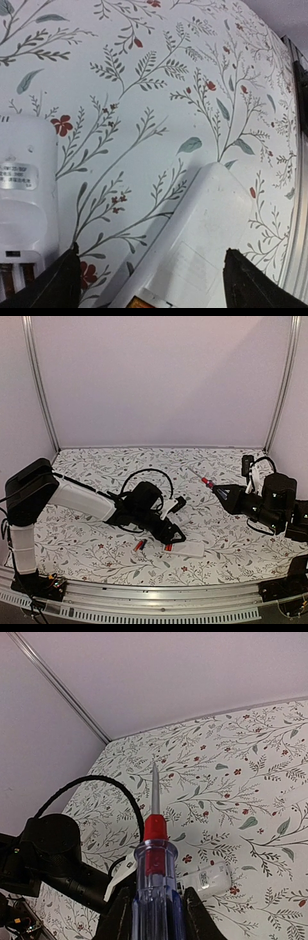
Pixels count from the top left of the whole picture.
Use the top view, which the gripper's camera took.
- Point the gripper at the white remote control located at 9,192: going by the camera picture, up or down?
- up
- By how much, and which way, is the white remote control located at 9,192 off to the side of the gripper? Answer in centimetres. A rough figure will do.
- left: 6 cm
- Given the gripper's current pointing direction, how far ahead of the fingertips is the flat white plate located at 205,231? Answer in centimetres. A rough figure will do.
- 3 cm
